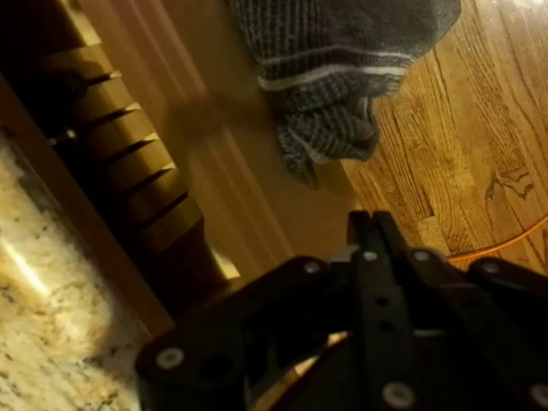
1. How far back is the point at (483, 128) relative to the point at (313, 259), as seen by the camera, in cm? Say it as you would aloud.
Eighty centimetres.
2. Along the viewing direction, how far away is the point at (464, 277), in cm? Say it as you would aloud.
Twelve centimetres.
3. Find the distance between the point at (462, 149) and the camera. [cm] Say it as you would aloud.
Ninety-six centimetres.
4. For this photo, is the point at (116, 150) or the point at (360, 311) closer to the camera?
The point at (360, 311).
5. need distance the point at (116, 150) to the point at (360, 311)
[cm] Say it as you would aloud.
Twenty centimetres.
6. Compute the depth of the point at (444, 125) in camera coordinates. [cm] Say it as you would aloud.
Ninety-five centimetres.
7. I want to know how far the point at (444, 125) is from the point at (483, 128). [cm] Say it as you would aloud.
Eight centimetres.
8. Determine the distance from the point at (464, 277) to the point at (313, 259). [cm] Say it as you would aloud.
Four centimetres.
